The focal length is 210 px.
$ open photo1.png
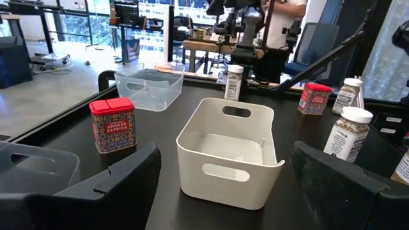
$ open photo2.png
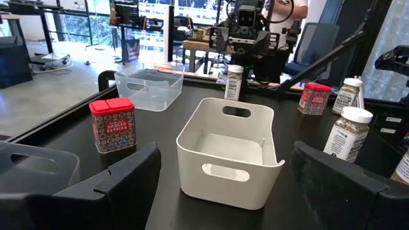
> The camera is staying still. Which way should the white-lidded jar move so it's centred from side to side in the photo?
Left.
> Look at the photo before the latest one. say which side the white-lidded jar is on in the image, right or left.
Right.
